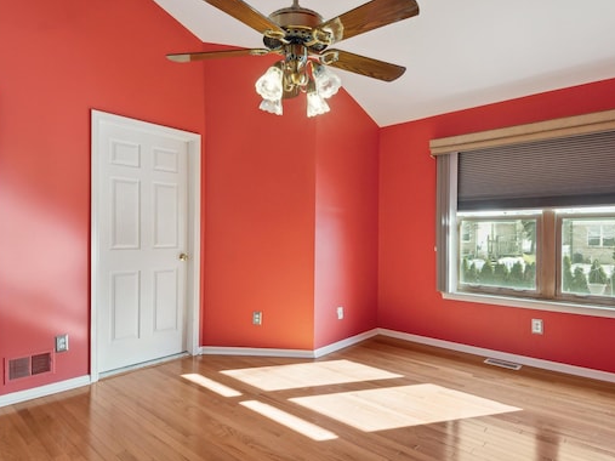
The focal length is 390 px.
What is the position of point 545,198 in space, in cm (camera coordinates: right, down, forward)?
(206, -28, 335)

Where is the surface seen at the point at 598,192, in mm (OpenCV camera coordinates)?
(2333, -305, 3088)

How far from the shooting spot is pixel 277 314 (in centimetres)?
370

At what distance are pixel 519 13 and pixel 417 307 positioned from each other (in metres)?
2.75

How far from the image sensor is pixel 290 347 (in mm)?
3678

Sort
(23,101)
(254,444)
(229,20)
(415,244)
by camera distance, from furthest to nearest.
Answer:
(415,244) > (229,20) > (23,101) > (254,444)

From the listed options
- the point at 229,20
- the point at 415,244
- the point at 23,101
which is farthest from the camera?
the point at 415,244

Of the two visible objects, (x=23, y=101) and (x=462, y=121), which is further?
(x=462, y=121)

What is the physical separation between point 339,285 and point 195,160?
1841 millimetres

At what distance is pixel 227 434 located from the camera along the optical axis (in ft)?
7.45

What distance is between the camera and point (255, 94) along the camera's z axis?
3654 mm

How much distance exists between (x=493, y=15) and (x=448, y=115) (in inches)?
47.7

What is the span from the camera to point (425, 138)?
409 centimetres

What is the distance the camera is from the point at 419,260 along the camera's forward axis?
415 cm

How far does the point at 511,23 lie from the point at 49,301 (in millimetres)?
3856

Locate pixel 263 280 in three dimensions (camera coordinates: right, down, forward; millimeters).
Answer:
(-408, 478, 3720)

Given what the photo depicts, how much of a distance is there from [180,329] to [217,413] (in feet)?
4.43

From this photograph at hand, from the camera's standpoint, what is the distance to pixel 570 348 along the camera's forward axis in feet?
10.5

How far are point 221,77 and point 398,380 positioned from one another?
3.11 metres

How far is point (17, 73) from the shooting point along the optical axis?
8.99 ft

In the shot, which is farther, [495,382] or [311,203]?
[311,203]

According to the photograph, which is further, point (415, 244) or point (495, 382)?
point (415, 244)

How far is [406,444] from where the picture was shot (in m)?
2.16
